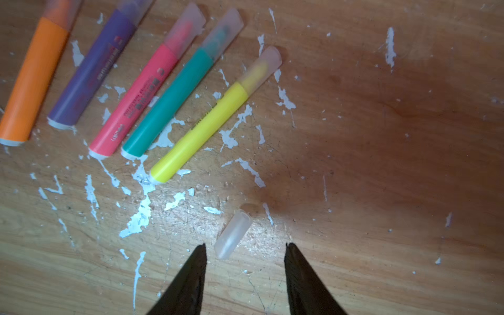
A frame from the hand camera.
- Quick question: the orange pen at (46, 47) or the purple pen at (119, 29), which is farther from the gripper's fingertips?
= orange pen
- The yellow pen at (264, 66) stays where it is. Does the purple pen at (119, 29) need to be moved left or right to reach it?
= right
